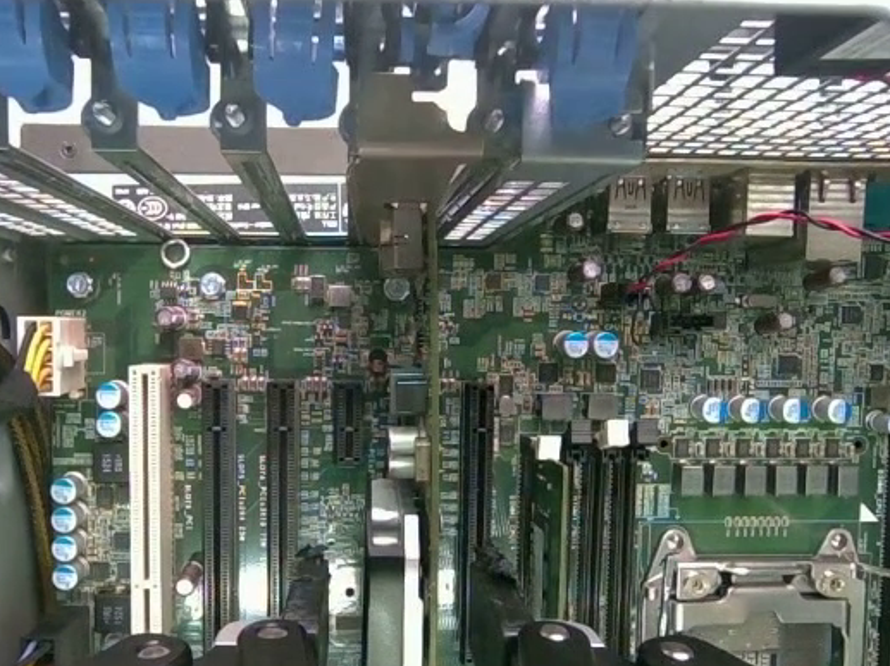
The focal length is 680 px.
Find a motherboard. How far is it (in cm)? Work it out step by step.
Location: (667, 451)
Edges: (62, 502), (889, 478)
Size in pixels = sqrt((889 - 62)^2 + (502 - 478)^2) = 827 px
Physical size ≈ 27.0 cm
Distance = focal length * physical size / size in pixels = 680 * 27.0 / 827 = 22.2 cm
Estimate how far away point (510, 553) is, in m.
0.22
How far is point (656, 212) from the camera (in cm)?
20.6
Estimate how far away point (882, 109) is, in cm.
14.1
